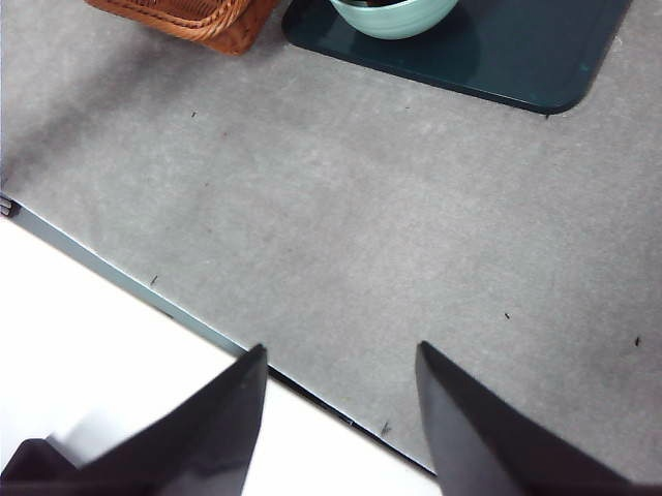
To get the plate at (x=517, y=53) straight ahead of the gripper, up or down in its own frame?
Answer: The gripper should go up.
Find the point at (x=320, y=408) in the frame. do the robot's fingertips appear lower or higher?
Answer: In the frame, the robot's fingertips appear higher than the point at (x=320, y=408).
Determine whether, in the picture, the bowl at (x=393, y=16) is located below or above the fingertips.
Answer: In the picture, the bowl at (x=393, y=16) is above the fingertips.
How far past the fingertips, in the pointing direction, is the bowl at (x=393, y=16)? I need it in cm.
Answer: 26 cm along the approach axis.
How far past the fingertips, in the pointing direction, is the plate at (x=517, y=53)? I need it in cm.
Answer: 28 cm along the approach axis.
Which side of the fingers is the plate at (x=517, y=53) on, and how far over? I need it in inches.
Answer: From here, 5 in to the right.
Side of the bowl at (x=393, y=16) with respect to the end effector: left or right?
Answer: It's right for the bowl at (x=393, y=16).
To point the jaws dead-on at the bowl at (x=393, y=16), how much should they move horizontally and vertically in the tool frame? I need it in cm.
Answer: Move 4 cm to the right and 10 cm up.
